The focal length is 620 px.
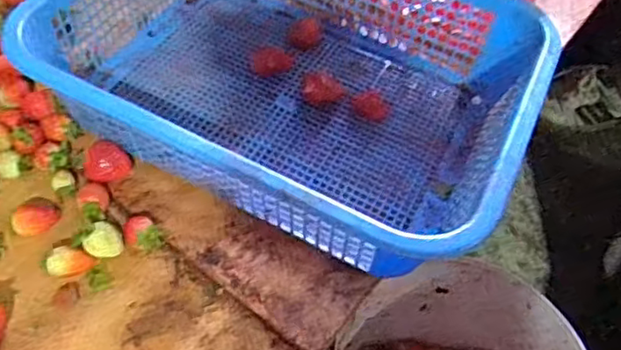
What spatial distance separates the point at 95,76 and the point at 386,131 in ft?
0.873

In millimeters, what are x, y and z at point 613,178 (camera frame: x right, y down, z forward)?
(514, 4, 1069)

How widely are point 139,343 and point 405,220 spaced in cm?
22.0

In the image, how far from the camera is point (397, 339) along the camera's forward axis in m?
0.807

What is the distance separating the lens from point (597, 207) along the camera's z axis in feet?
3.622

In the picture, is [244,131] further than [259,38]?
No

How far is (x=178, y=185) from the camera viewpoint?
497mm

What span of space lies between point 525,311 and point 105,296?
45.9 cm

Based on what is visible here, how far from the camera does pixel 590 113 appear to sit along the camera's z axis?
1.073 metres

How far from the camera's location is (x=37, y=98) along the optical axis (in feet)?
1.676

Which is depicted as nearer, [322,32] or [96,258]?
[96,258]

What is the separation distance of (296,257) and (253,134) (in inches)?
4.82

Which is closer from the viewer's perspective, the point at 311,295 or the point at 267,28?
the point at 311,295

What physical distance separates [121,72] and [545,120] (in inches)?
32.96

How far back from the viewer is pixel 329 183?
0.511 metres

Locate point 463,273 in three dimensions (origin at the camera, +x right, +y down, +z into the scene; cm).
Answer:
(17.0, 10.9, 70.6)

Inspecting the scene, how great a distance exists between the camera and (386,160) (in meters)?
0.533

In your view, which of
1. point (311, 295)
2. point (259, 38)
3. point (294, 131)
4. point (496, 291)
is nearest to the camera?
point (311, 295)

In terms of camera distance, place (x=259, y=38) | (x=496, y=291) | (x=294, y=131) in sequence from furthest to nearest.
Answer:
(x=496, y=291)
(x=259, y=38)
(x=294, y=131)

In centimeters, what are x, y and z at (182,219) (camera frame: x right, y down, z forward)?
(-10.1, 3.4, 48.3)

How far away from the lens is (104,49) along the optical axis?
558 millimetres

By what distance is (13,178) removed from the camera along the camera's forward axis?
491 millimetres

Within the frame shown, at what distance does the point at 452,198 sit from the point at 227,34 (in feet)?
0.889
